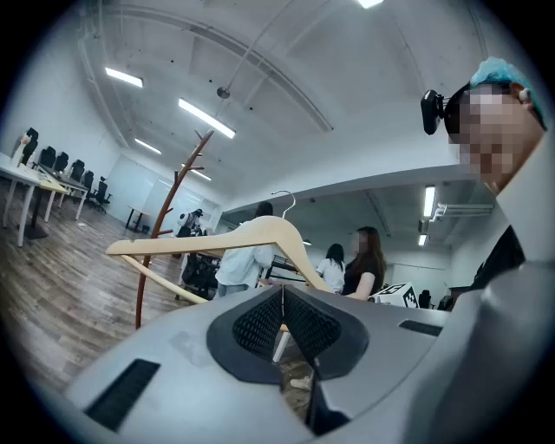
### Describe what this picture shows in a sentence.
A gripper is in front of a wooden clothes hanger in a large room with tables, chairs and several people, one of them close by on the right wearing a head-mounted device.

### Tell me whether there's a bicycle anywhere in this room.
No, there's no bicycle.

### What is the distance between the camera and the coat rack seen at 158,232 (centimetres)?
54

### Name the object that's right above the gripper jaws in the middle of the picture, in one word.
Hanger

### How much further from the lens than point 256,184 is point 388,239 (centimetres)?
160

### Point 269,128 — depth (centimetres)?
261

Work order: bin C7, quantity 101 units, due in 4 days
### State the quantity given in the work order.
101 units

